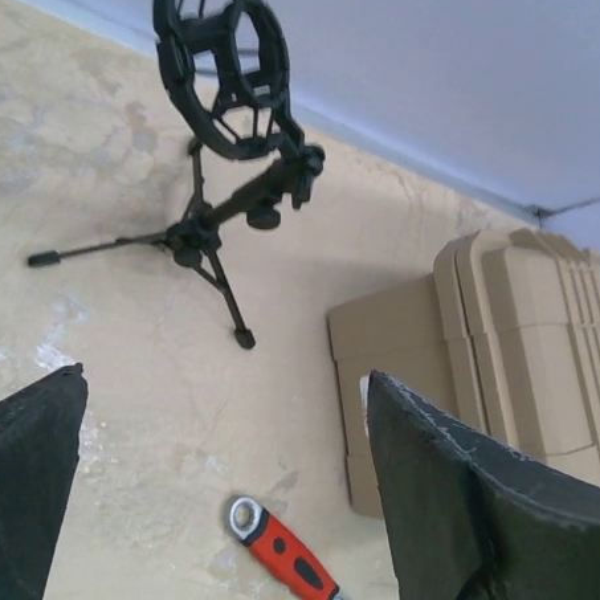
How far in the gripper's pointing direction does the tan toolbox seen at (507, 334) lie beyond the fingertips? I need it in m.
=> 0.163 m
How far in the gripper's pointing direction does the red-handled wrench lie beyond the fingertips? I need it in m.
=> 0.065 m
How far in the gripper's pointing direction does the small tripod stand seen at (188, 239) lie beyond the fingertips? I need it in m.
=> 0.233 m
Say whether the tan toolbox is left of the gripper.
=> No
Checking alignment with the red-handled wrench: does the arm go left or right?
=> Right
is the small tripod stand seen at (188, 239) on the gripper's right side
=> No
